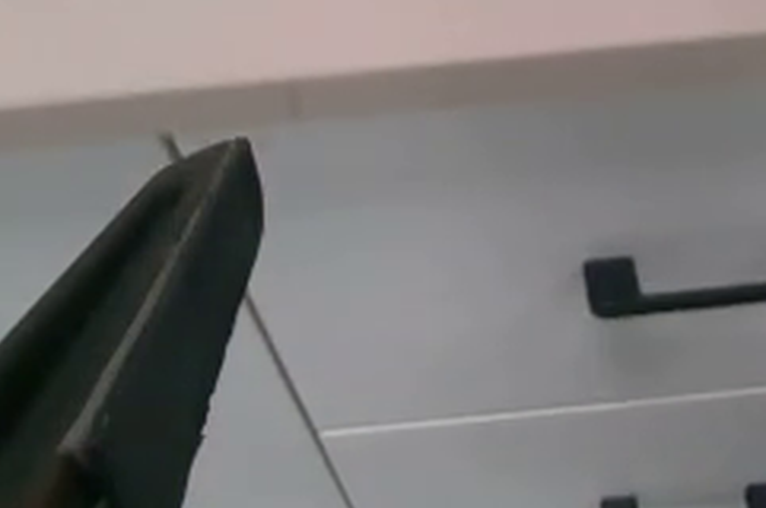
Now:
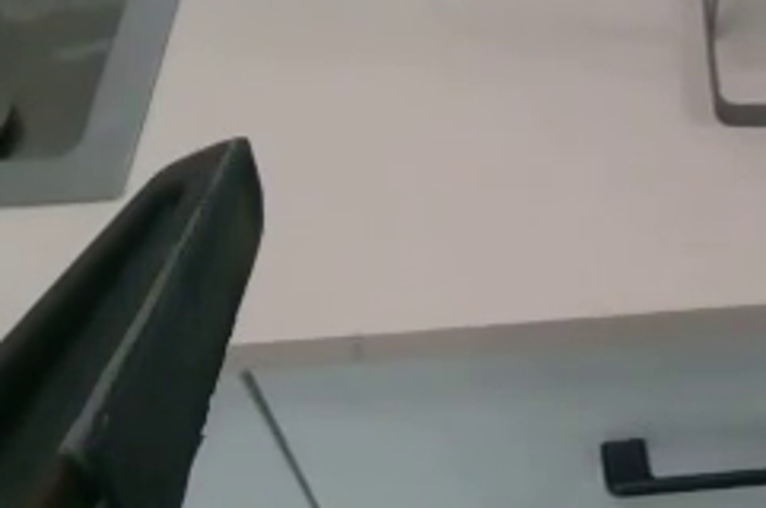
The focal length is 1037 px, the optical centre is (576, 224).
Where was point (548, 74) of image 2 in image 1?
out of view
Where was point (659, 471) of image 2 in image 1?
[650, 289]
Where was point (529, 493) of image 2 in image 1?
[509, 329]
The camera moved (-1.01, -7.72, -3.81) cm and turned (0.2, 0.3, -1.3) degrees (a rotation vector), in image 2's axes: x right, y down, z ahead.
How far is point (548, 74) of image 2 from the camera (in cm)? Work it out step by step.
Match in image 1: out of view, so can't triangulate
Estimated depth ≈ 39.0 cm
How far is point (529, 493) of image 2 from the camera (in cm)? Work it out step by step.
Match in image 1: (509, 329)
Lens distortion: small
With the camera's turn undone = (509, 329) rotated by (-0.2, -0.3, 1.3) degrees = (501, 331)
Disparity in y = 331 − 493 = -162 px
Pixels from centre = 331 − 224 = 107 px
Depth = (focal length × move down − pixels from centre × move ahead) ÷ disparity = (1037 × (-7.72) − 107 × (-3.81)) ÷ (-162) = (-8005.64 − (-407.67)) ÷ (-162) = -7597.97 ÷ (-162) = 46.9 cm
